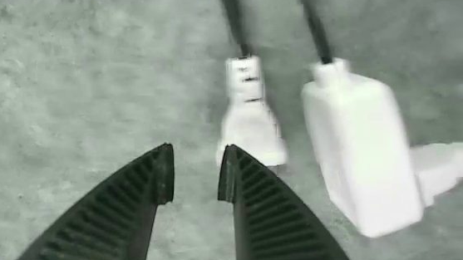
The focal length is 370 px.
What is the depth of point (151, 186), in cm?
10.9
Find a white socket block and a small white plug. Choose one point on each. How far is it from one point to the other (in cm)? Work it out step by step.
White socket block: pixel (357, 130), depth ≈ 11.6 cm
Small white plug: pixel (249, 126), depth ≈ 14.1 cm
Difference across the image ≈ 3.0 cm
Depth difference = 14.1 - 11.6 = 2.5 cm
Distance = sqrt(difference across the image^2 + depth difference^2) = sqrt(3.0^2 + 2.5^2) = 3.9 cm
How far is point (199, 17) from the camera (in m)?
0.13
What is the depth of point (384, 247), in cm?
15.6
